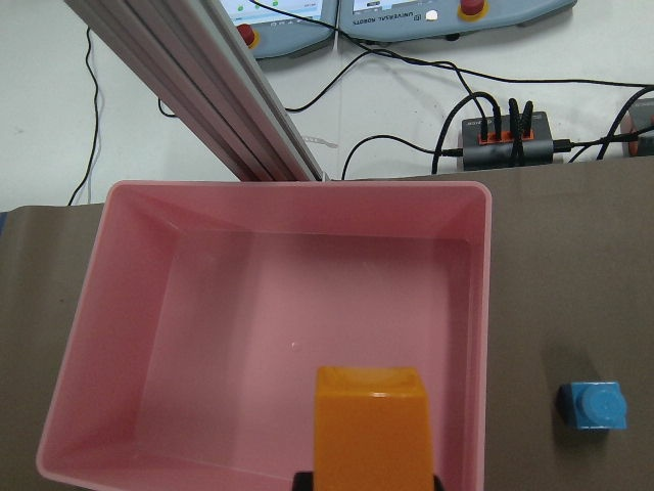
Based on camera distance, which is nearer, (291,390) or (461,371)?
(461,371)

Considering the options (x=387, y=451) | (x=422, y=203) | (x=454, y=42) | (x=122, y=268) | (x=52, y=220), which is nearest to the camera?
(x=387, y=451)

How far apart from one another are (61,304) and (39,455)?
0.207m

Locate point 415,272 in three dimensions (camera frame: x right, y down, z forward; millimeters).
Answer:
(79, 26, 426)

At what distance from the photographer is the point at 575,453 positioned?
35.4 cm

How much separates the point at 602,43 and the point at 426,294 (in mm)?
403

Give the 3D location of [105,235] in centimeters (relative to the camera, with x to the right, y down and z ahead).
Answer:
(-19.5, -0.7, 41.3)

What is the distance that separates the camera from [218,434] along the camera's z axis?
0.429 meters

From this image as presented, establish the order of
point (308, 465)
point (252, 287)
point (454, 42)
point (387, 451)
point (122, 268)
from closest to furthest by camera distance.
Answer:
point (387, 451) < point (308, 465) < point (122, 268) < point (252, 287) < point (454, 42)

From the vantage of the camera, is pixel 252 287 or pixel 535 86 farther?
pixel 535 86

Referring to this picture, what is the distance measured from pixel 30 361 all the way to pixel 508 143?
1.893 feet

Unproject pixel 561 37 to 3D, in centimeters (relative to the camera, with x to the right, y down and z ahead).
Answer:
(28.8, -25.5, 58.2)

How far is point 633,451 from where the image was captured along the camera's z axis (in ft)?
1.135

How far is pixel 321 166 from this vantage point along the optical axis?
62.0 centimetres

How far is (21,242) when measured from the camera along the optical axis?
0.570 meters

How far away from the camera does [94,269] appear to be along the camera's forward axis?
0.402 metres

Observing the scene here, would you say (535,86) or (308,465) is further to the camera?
(535,86)

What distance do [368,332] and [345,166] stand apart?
248mm

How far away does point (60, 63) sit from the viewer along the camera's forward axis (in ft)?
2.724

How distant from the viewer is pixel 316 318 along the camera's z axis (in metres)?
0.438

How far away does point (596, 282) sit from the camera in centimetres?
38.8

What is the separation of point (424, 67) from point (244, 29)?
0.256 meters

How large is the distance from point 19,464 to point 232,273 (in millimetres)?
290
